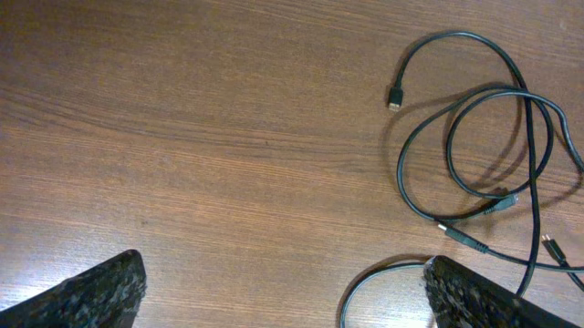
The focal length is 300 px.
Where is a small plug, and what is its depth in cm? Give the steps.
Location: (396, 92)
Edges: (393, 111), (397, 86)
Apparent span = sqrt((397 - 393)**2 + (111 - 86)**2) = 25 px
Physical span ~ 3.0 cm
Depth = focal length * physical span / apparent span = 300 * 3.0 / 25 = 36.0 cm
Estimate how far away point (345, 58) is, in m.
0.356
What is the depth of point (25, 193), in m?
0.321
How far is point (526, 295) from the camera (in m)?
0.345
